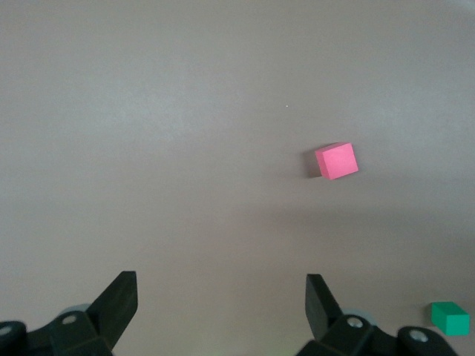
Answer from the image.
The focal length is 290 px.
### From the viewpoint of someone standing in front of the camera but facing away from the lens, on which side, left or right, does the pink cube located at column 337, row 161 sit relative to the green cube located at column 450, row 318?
Left

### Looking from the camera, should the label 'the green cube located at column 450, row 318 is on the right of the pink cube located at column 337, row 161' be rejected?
No

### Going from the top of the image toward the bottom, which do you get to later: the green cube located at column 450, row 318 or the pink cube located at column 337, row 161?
The green cube

